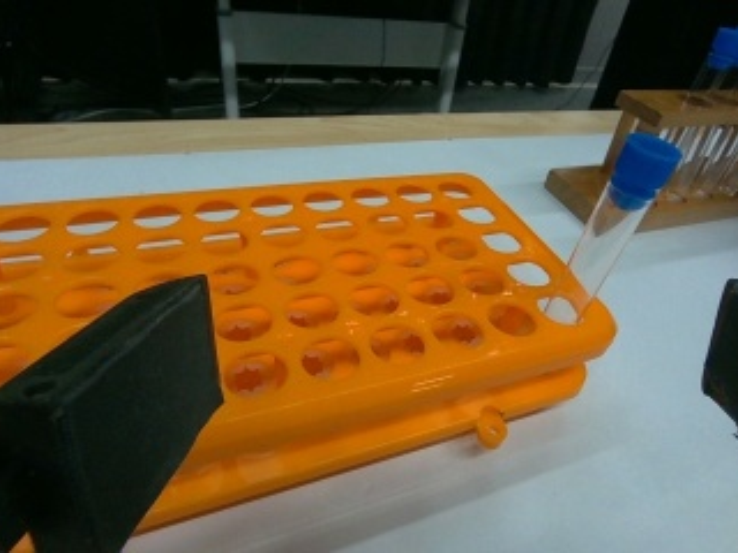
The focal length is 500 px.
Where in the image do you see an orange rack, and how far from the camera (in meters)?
(270,321), 0.168 meters

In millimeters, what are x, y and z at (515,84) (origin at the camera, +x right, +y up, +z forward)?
(737, 968, 2458)

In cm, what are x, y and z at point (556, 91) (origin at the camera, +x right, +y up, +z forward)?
(97.4, 96.2, 251.2)

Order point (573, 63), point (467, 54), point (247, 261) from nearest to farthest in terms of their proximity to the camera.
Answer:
point (247, 261)
point (467, 54)
point (573, 63)

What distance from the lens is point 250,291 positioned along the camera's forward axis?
0.178 meters

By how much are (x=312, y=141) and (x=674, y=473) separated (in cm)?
34.6

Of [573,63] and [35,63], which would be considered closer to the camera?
[35,63]

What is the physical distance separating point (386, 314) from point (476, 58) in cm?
240.2

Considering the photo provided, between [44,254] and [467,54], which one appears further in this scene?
[467,54]

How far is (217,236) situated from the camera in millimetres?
203

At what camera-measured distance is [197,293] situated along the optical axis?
8.1cm

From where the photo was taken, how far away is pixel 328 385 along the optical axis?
14.9 centimetres

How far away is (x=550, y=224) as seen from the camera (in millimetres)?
324

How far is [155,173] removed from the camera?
32.3cm

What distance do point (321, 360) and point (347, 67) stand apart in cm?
219.1

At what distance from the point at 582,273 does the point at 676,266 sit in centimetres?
17.8

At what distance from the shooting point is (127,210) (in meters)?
0.208

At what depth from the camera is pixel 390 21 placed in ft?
5.414
